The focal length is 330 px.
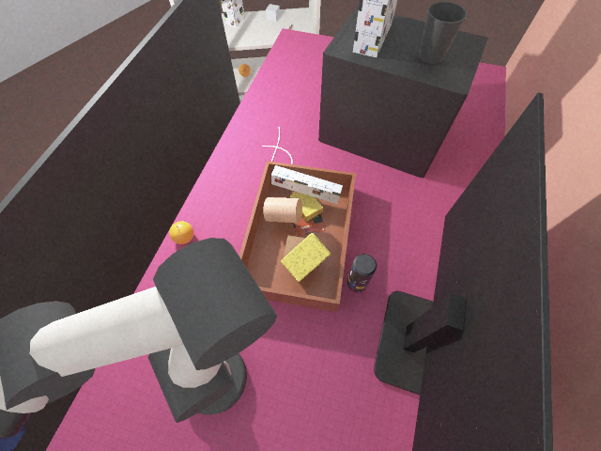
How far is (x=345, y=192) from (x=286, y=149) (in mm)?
247

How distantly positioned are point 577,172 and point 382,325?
1.714ft

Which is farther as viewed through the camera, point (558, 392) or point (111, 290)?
point (111, 290)

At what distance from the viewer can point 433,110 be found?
0.805 metres

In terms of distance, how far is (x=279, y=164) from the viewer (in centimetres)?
94.8

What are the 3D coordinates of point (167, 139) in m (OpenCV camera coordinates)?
(-0.524, -0.339, 1.293)

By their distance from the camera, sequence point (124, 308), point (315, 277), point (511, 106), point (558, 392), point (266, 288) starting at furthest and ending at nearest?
point (511, 106)
point (315, 277)
point (266, 288)
point (558, 392)
point (124, 308)

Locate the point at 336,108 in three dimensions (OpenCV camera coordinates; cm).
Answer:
(10.3, -33.4, 93.8)

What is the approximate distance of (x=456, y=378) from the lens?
501mm

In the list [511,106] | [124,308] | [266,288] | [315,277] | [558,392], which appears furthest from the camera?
[511,106]

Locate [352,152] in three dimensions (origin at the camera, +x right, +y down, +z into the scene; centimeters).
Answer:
(16.8, -23.5, 105.8)

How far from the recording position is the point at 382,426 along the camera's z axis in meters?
0.703

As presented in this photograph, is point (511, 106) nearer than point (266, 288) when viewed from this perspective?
No

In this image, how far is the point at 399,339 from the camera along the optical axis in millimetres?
777

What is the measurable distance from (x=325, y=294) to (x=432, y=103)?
537 mm

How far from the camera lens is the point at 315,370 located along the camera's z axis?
75.6 cm

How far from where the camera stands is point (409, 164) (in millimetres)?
988

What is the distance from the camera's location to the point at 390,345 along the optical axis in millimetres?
771

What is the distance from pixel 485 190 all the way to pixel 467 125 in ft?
2.045

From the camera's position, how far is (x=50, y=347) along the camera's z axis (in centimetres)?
45.1

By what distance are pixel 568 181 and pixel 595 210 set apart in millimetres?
124

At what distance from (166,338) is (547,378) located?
0.407m
